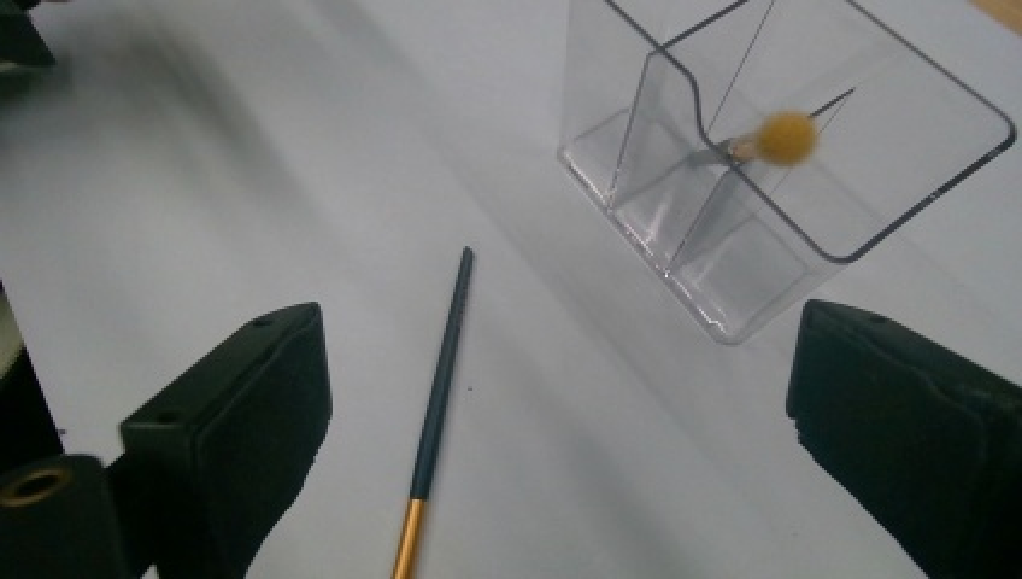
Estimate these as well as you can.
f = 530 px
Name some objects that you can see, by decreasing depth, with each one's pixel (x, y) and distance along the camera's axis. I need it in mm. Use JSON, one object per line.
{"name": "black and gold chopstick", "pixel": [430, 437], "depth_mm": 211}
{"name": "clear plastic container", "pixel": [659, 95], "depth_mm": 168}
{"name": "stick with yellow ball", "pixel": [784, 138], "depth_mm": 106}

